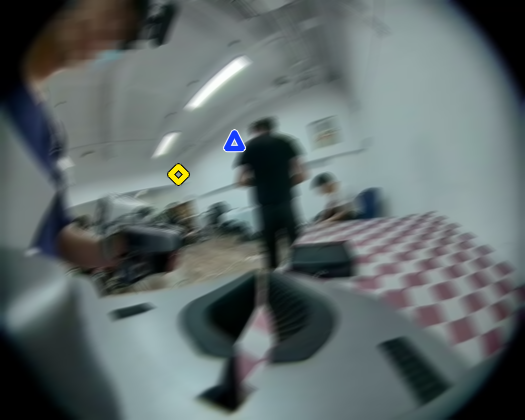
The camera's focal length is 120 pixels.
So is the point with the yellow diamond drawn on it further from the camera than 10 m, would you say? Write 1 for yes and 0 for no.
0
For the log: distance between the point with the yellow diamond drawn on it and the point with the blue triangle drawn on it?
Approximately 2.93 m.
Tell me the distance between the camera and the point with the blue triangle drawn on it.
Depth: 3.02 m.
